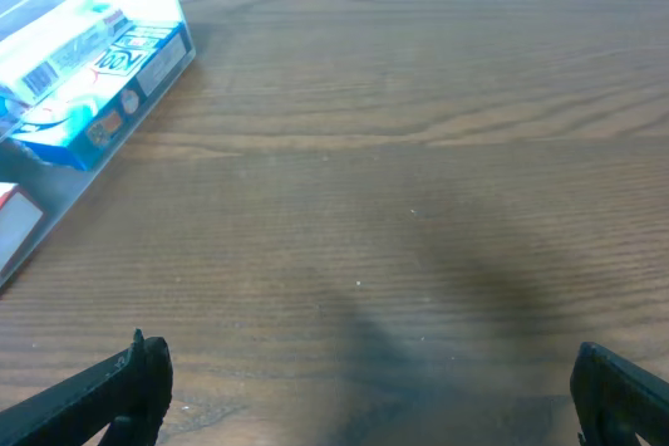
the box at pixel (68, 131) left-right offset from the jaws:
Left 21.6 cm
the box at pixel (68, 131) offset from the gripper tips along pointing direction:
21.5 cm
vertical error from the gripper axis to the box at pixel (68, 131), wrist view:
Up 1.2 cm
